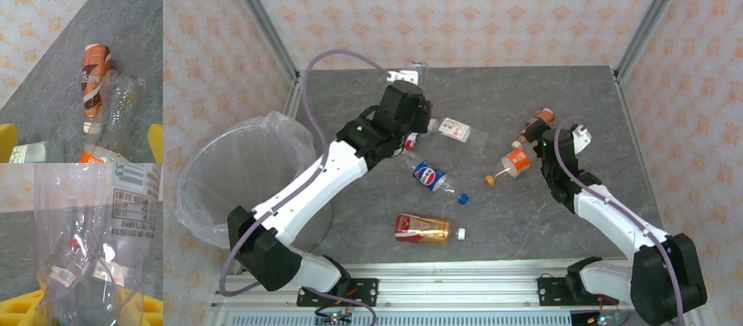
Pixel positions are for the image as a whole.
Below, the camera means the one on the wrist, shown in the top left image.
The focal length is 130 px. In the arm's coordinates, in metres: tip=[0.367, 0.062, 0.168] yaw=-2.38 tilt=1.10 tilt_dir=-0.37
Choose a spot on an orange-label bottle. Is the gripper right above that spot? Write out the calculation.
Orange-label bottle: pixel (117, 112)
Where the gripper would land: (147, 139)
Offset right in the picture: about -0.016 m
Offset up in the picture: about 0.034 m
Picture right, in the arm's axes = (cos(yaw), sin(yaw)) = (cos(-2.38), sin(-2.38)) = (-0.724, -0.690)
Picture up, in the arm's axes = (-sin(yaw), cos(yaw)) = (0.690, -0.724)
Move = offset right * picture right + offset up * picture up = -0.016 * (-0.724, -0.690) + 0.034 * (0.690, -0.724) = (0.035, -0.014) m
Target = tip + move = (0.367, 0.062) + (0.035, -0.014) = (0.402, 0.048) m
Distance to move = sqrt(0.035^2 + (-0.014)^2) = 0.038 m
Lined up (within 0.02 m)? 0.038 >= 0.02, so no
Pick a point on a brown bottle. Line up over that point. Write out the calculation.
Brown bottle: pixel (94, 80)
Where the gripper would land: (147, 139)
Offset right in the picture: about -0.053 m
Offset up in the picture: about 0.097 m
Picture right, in the arm's axes = (cos(yaw), sin(yaw)) = (cos(-2.38), sin(-2.38)) = (-0.724, -0.690)
Picture up, in the arm's axes = (-sin(yaw), cos(yaw)) = (0.690, -0.724)
Move = offset right * picture right + offset up * picture up = -0.053 * (-0.724, -0.690) + 0.097 * (0.690, -0.724) = (0.105, -0.034) m
Target = tip + move = (0.367, 0.062) + (0.105, -0.034) = (0.472, 0.028) m
Distance to move = sqrt(0.105^2 + (-0.034)^2) = 0.110 m
Lined up before the move (within 0.02 m)? 0.110 >= 0.02, so no
